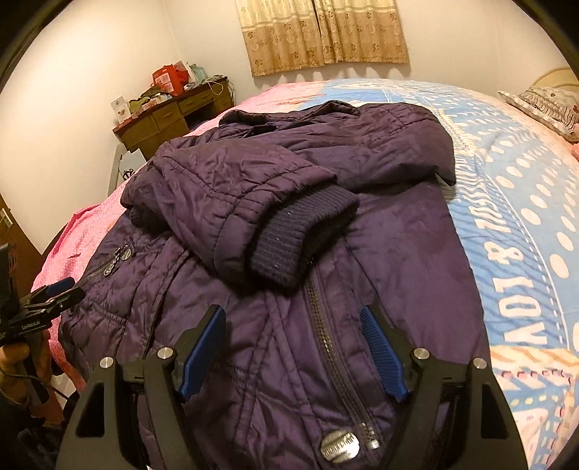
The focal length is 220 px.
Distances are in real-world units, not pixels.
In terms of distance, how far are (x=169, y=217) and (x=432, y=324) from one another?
205 millimetres

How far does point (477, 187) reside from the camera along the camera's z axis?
15.9cm

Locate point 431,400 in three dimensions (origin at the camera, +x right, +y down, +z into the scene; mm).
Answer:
(43, 46, 45)

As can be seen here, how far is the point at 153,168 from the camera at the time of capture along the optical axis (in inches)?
7.84

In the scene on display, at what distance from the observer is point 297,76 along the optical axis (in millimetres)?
1583

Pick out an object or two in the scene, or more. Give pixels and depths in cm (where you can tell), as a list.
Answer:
- bed (514, 203)
- blue printed cover (507, 174)
- round metal snap (339, 447)
- ribbed navy cuff (297, 239): 12.3 cm
- jacket (275, 297): 12.9 cm

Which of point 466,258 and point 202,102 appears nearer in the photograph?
point 466,258

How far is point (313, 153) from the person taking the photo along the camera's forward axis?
19.1 centimetres

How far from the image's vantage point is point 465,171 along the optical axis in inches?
7.04

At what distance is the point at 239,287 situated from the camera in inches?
5.54

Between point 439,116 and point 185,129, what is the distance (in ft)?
5.656

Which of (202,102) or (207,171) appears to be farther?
(202,102)

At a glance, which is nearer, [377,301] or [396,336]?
[396,336]

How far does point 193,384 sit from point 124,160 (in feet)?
6.558

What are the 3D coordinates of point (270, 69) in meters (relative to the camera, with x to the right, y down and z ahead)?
(-0.187, -1.638, 1.537)

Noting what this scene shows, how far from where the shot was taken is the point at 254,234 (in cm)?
12.6

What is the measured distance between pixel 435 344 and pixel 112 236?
0.356 m

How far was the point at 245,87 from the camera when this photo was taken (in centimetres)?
177.5
